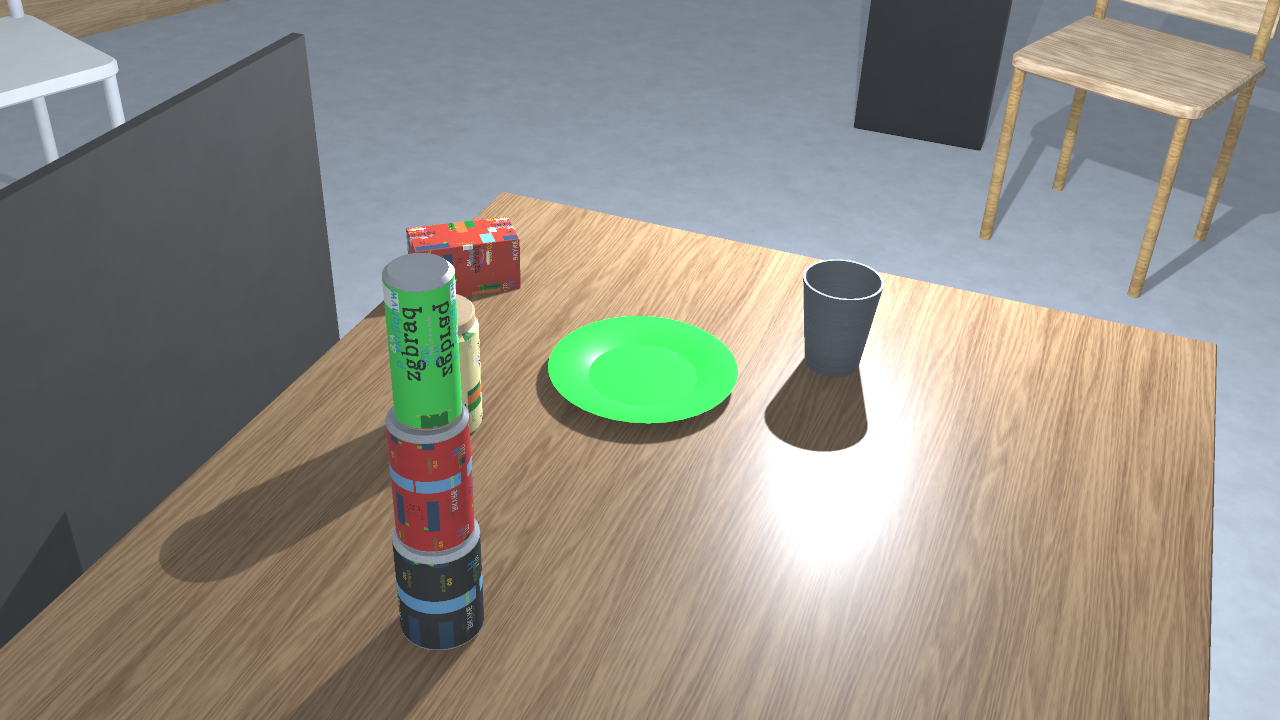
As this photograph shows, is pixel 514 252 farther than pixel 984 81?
No

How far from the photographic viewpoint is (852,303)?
1.414m

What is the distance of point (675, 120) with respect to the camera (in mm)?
3626

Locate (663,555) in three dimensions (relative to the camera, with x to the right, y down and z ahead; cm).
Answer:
(2.3, 18.8, 122.4)

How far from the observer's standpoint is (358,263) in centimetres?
289.5

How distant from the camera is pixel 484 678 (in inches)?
42.89

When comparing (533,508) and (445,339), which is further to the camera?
(533,508)

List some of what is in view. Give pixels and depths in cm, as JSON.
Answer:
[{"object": "can", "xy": [431, 484], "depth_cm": 101.1}, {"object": "box", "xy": [473, 252], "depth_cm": 157.6}]

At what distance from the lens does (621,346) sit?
1517mm

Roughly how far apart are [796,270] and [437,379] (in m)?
0.822

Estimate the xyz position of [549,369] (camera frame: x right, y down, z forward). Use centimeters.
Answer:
(-10.3, 1.1, 145.1)

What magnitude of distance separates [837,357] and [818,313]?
6.2cm

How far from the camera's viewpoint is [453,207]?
313.8 cm

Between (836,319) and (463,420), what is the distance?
0.562 meters

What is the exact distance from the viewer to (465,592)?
108.5 cm

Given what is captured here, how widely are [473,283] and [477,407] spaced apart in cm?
28.5

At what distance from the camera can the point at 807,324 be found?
146.7 centimetres

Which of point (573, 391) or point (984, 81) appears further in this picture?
point (984, 81)
